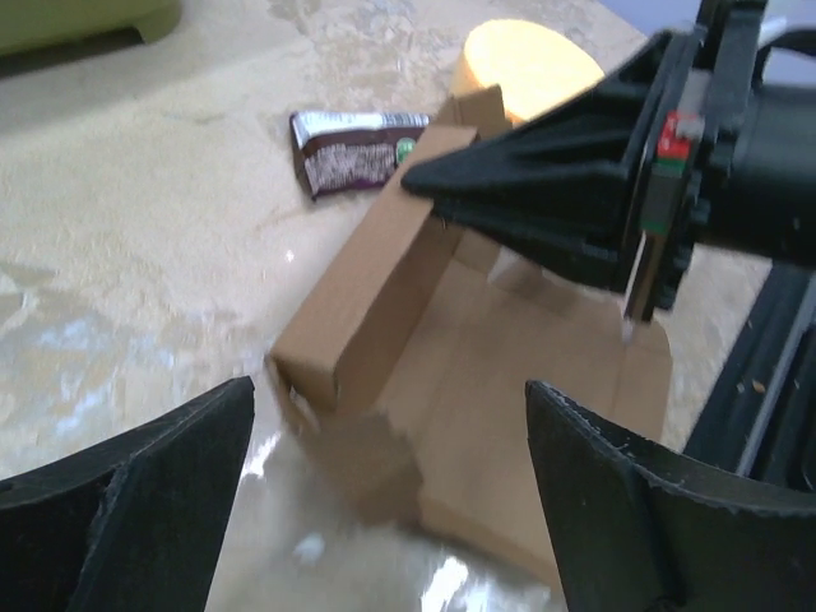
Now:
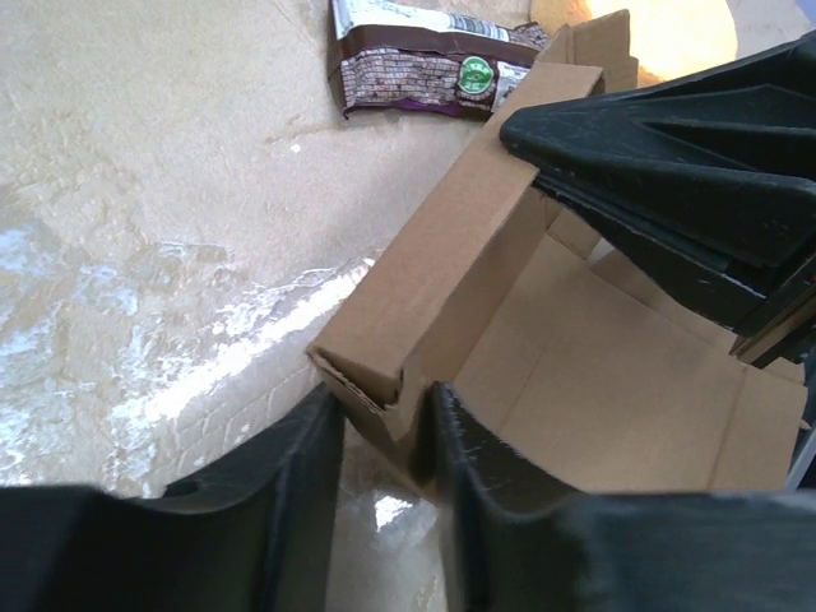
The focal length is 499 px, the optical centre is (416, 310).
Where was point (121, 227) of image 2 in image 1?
[155, 307]
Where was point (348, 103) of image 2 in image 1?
[314, 191]
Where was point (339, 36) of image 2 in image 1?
[300, 145]
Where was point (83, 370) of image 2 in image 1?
[139, 413]
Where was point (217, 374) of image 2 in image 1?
hidden
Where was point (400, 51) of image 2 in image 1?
[347, 147]
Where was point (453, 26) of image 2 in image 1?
[385, 123]
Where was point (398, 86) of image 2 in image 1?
[350, 172]
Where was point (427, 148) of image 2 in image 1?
hidden
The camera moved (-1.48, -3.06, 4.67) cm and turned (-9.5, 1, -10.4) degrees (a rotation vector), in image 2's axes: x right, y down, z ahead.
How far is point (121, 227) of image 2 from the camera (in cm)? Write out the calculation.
Match in image 1: (155, 307)
Lens distortion: small
Corrected for the turn = (155, 307) rotated by (9.5, -1, 10.4) degrees = (150, 174)
Parallax in y = 174 − 227 = -53 px
Pixels from centre = 174 − 310 = -136 px
Depth = (focal length × move down − pixels from centre × move ahead) / parallax = (499 × (-3.06) − (-136) × 4.67) / (-53) = (-1526.94 − (-635.12)) / (-53) = -891.82 / (-53) = 16.8 cm
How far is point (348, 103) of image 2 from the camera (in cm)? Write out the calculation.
Match in image 1: (314, 191)
Lens distortion: small
Corrected for the turn = (314, 191) rotated by (9.5, -1, 10.4) degrees = (331, 80)
Parallax in y = 80 − 103 = -23 px
Pixels from centre = 80 − 310 = -230 px
Depth = (focal length × move down − pixels from centre × move ahead) / parallax = (499 × (-3.06) − (-230) × 4.67) / (-23) = (-1526.94 − (-1074.1)) / (-23) = -452.84 / (-23) = 19.7 cm
